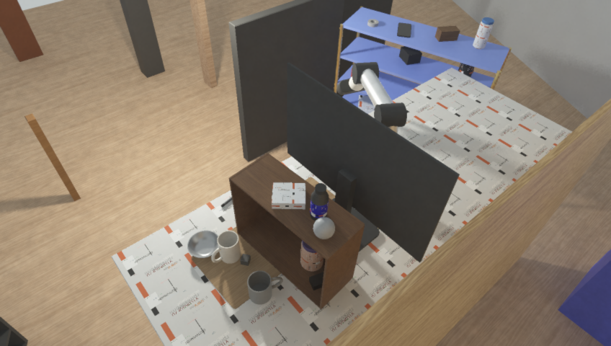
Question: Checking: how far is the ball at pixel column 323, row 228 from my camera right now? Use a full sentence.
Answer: Seen from the camera, the ball at pixel column 323, row 228 lies at a depth of 104 centimetres.

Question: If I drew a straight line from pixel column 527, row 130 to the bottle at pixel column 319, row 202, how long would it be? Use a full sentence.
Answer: Measured point to point, pixel column 527, row 130 and the bottle at pixel column 319, row 202 are 128 centimetres apart.

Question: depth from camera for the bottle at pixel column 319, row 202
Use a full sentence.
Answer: The range from the camera to the bottle at pixel column 319, row 202 is 106 centimetres.

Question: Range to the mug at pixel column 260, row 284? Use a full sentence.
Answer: The picture puts the mug at pixel column 260, row 284 at a depth of 129 centimetres.

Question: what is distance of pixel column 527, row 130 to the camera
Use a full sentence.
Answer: The range from the camera to pixel column 527, row 130 is 185 centimetres.

